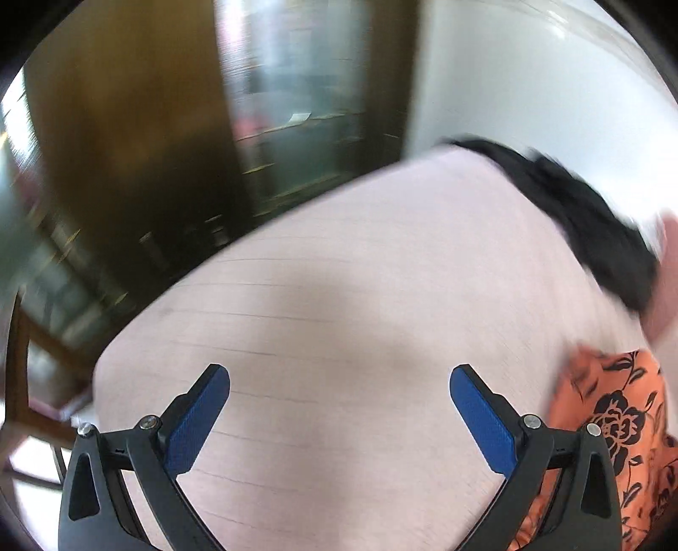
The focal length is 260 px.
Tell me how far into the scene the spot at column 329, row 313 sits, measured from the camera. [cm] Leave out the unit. 22.2
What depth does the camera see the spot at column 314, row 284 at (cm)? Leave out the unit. 24.1
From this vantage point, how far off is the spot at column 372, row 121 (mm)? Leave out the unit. 661
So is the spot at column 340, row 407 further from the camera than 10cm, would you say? Yes.
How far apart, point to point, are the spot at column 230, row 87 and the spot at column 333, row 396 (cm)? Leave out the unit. 56.5
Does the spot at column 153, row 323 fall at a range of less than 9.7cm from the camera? No.
